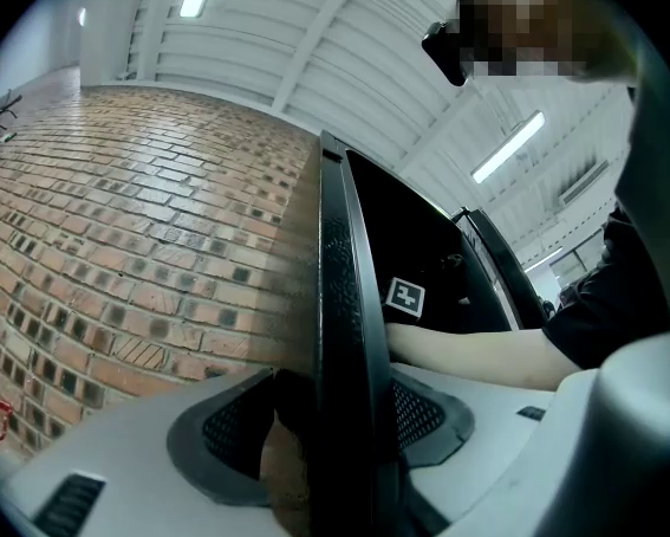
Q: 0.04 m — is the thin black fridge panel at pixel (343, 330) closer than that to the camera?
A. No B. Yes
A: A. No
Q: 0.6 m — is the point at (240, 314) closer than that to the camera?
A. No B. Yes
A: B. Yes
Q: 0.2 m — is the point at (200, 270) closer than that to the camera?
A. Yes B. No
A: B. No
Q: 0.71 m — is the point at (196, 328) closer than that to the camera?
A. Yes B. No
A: A. Yes
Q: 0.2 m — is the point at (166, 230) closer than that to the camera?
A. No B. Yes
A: A. No
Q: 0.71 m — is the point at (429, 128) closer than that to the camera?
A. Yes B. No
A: B. No
